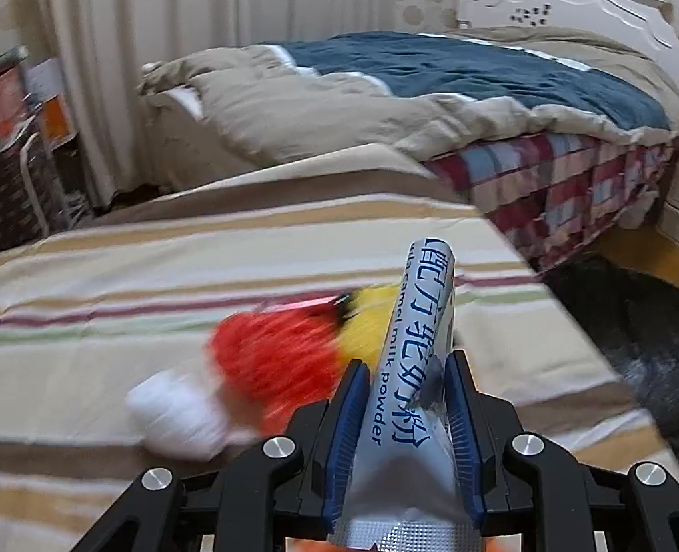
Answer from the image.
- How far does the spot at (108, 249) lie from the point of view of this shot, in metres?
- 0.37m
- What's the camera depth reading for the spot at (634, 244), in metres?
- 1.41m
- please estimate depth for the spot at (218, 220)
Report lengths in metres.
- 0.39m
